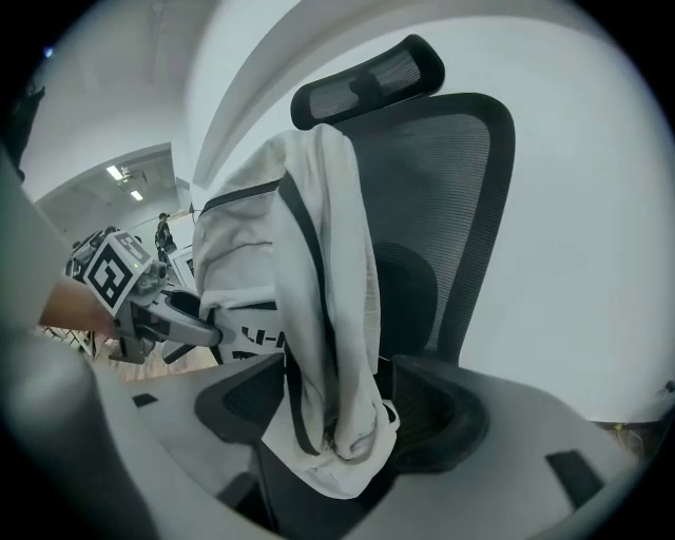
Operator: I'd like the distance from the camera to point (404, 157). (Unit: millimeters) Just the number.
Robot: 246
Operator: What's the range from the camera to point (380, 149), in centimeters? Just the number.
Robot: 26.7
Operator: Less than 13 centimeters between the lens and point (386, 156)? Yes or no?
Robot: No.
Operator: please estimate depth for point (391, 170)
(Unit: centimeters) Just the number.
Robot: 26.8
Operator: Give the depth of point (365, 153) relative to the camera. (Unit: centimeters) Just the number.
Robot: 28.6
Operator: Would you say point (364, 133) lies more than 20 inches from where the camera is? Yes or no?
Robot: No.
